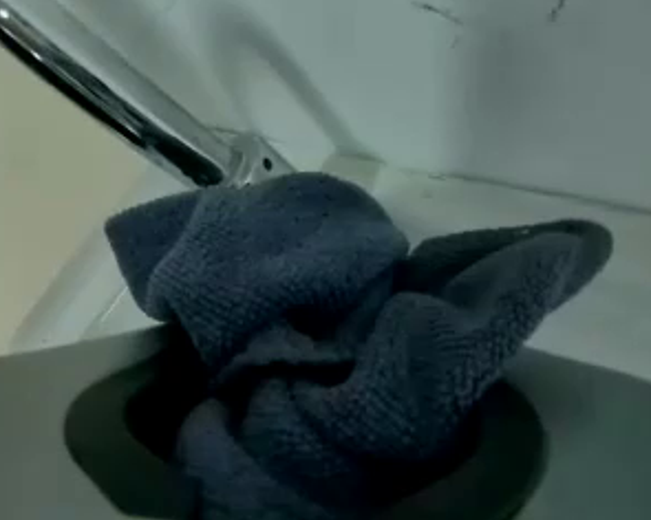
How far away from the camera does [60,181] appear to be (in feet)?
2.219

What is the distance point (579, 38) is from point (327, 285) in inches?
3.58

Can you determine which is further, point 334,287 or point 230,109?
point 230,109

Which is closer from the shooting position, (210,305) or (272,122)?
(210,305)

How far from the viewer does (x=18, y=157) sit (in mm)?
587

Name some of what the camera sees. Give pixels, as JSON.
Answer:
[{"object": "bunched dark blue cloth", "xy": [323, 327]}]

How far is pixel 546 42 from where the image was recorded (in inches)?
2.53

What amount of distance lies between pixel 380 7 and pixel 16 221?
0.975m

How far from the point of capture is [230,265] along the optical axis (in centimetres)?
8.9

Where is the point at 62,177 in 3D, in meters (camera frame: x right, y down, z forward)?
(-0.647, -0.161, 0.674)

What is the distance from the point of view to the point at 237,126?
0.287 m

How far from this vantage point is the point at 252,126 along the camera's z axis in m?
0.257

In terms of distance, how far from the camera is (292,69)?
146 mm

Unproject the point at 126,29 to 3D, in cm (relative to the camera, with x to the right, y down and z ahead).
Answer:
(-19.0, -20.2, 22.8)

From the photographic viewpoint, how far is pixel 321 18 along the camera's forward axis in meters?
0.103

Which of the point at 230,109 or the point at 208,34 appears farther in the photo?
the point at 230,109

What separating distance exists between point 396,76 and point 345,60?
0.078ft
